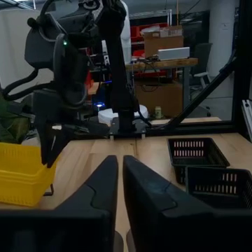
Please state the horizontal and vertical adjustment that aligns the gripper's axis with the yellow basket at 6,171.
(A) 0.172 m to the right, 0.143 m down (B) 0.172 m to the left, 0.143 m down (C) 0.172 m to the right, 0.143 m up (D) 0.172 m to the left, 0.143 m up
(B) 0.172 m to the left, 0.143 m down
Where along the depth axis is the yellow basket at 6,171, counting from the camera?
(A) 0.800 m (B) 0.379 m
(B) 0.379 m
